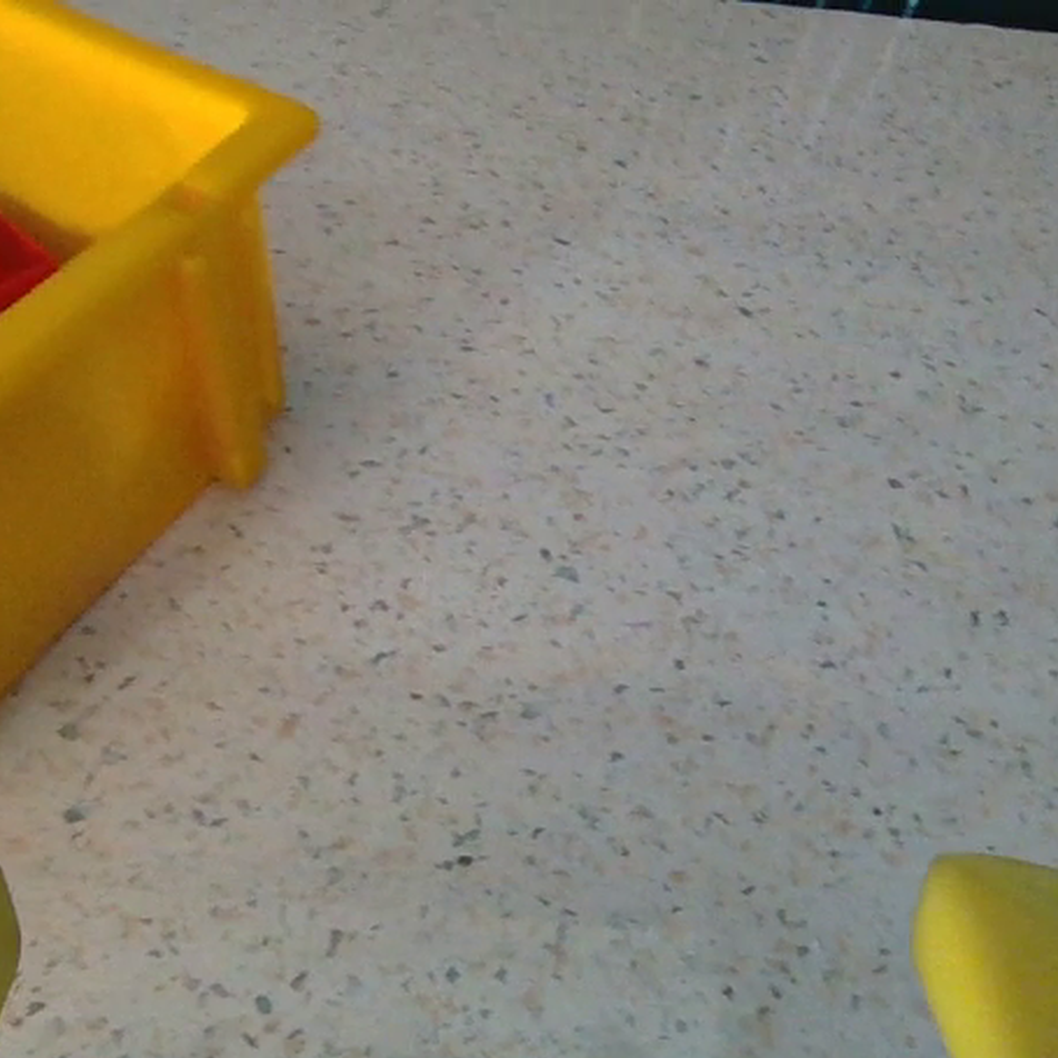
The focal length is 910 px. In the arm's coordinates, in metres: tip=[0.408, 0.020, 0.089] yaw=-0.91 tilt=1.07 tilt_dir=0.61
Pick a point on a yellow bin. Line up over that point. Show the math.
Yellow bin: pixel (49, 442)
Going straight down, the gripper lands at: (426, 1022)
Error right in the image: about -0.064 m
Error up in the image: about 0.076 m
Image right, in the arm's axes = (cos(yaw), sin(yaw)) = (cos(-0.91), sin(-0.91)) = (0.614, -0.790)
Image up, in the arm's axes = (-sin(yaw), cos(yaw)) = (0.790, 0.614)
Move = error right * image right + error up * image up = -0.064 * (0.614, -0.790) + 0.076 * (0.790, 0.614) = (0.021, 0.097) m
Goal = tip + move = (0.408, 0.020) + (0.021, 0.097) = (0.429, 0.117) m
Length of the move = sqrt(0.021^2 + 0.097^2) = 0.099 m
Lined up before the move (within 0.02 m)? 0.099 >= 0.02, so no
